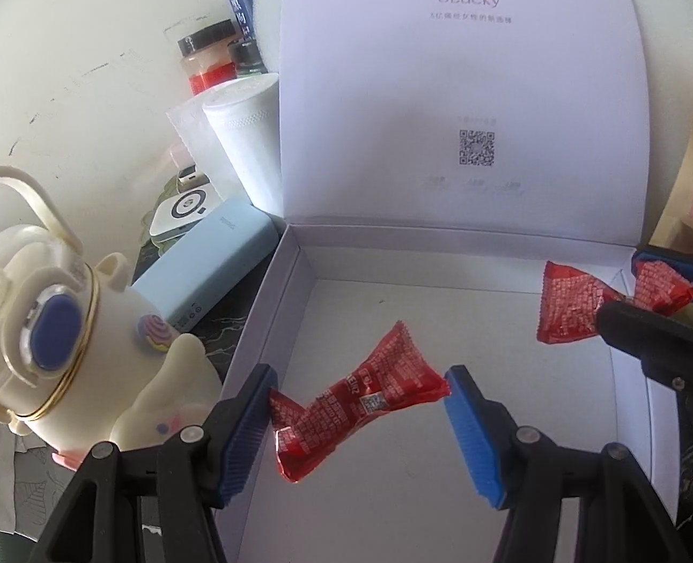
Q: Can you see whether the surface at (371, 324) or the surface at (370, 192) is farther from the camera? Reply in plain English.
A: The surface at (371, 324) is further away.
Q: What's the depth of the surface at (133, 199) in this frame? Reply in plain English.
A: Approximately 39.9 cm.
Q: Compute the depth of the surface at (376, 278) in camera coordinates. Reply in plain English.
A: Its depth is about 22.3 cm.
Q: please estimate depth for the surface at (373, 90)
Reply in plain English.
A: It's about 15.6 cm away.
Q: Need depth of the surface at (101, 435) from the camera. Reply in plain English.
A: Roughly 9.7 cm from the viewpoint.
Q: What depth does the camera see the surface at (148, 363) at? Reply in plain English.
A: Estimated at 11.9 cm.
